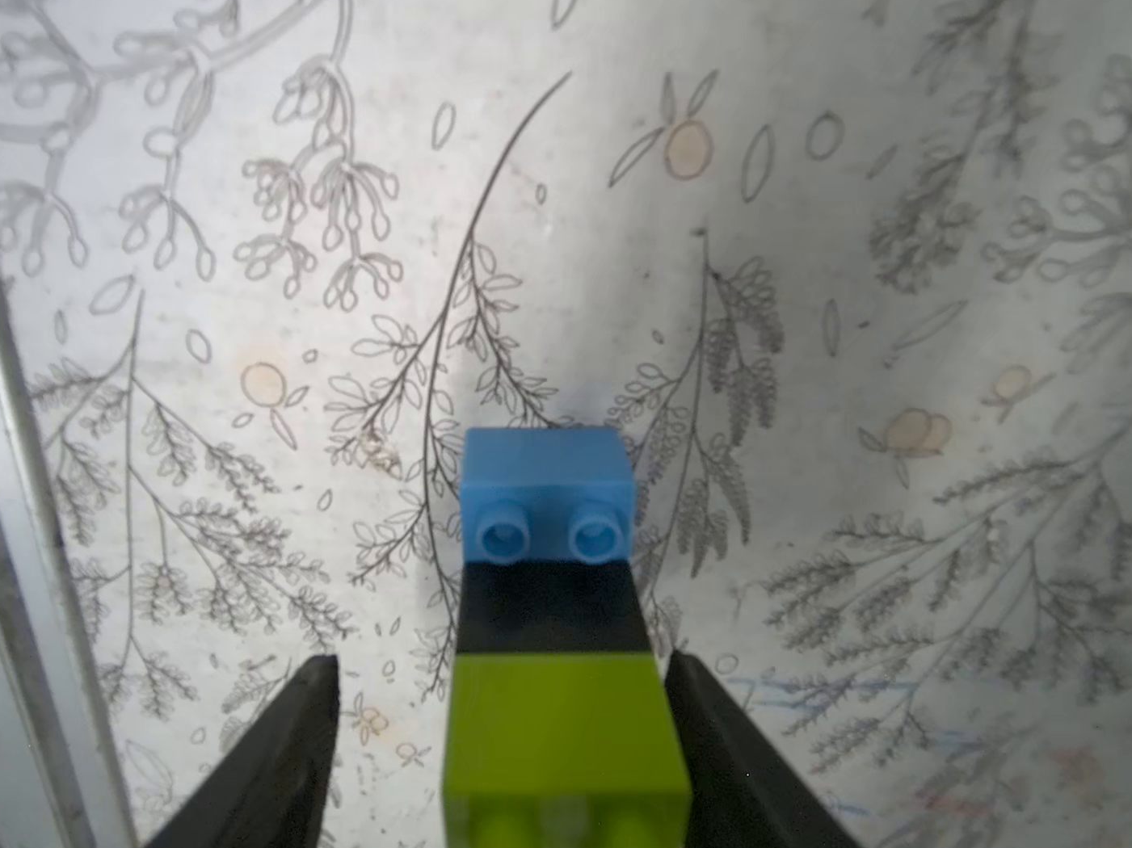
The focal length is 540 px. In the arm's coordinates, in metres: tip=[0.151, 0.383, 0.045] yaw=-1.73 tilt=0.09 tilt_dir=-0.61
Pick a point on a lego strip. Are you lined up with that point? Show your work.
Lego strip: pixel (551, 605)
Where the gripper would land: (503, 685)
Gap right in the picture ≈ 0.008 m
Gap up in the picture ≈ 0.013 m
Picture right, in the arm's axes = (cos(yaw), sin(yaw)) = (cos(-1.73), sin(-1.73)) = (-0.159, -0.987)
Picture up, in the arm's axes = (-sin(yaw), cos(yaw)) = (0.987, -0.159)
Move = gap right × picture right + gap up × picture up = 0.008 × (-0.159, -0.987) + 0.013 × (0.987, -0.159) = (0.012, -0.010) m
Goal = tip + move = (0.151, 0.383) + (0.012, -0.010) = (0.163, 0.373) m
Distance to move = √(0.012² + (-0.010)²) = 0.016 m
Lined up (within 0.02 m)? 0.016 < 0.02, so yes
